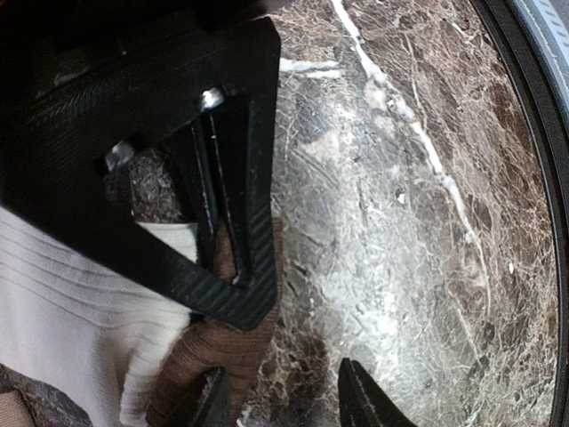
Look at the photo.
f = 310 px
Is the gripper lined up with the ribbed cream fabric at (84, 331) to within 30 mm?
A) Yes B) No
B
